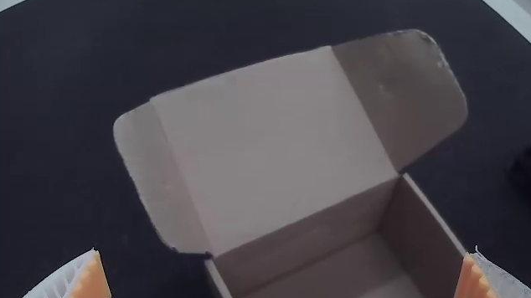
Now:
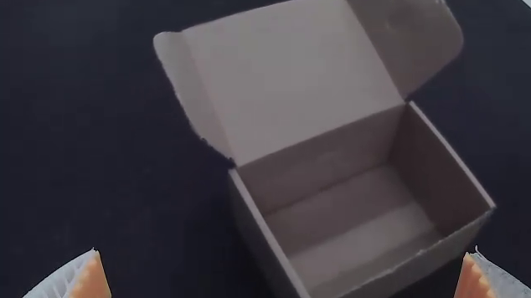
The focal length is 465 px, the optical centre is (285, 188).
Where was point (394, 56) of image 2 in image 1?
[387, 124]
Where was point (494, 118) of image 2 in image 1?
[491, 173]
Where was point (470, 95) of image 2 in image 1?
[465, 148]
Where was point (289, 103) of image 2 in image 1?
[270, 183]
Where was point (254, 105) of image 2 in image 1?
[231, 186]
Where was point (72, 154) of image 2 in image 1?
[44, 216]
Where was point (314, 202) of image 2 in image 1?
[298, 279]
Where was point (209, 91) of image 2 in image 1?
[182, 171]
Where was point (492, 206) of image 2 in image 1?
hidden
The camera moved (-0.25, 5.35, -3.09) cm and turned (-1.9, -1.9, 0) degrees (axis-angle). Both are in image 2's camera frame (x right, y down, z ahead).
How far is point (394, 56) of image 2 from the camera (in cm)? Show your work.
Same point in image 1: (387, 124)
Lens distortion: too large to triangulate
Estimated depth ~ 38.6 cm
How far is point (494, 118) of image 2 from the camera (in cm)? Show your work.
Same point in image 1: (491, 173)
Lens distortion: too large to triangulate
Estimated depth ~ 51.7 cm
